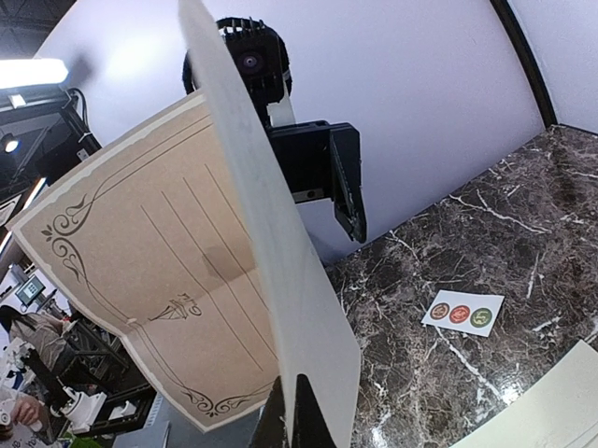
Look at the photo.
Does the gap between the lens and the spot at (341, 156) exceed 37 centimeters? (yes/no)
no
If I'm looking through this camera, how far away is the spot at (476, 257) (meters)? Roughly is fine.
0.47 meters
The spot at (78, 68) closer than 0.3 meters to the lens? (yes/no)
no
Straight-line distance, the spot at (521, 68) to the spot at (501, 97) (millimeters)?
106 millimeters
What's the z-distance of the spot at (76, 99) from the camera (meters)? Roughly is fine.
0.65 meters
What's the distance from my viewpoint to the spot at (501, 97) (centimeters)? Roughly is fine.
61 centimeters
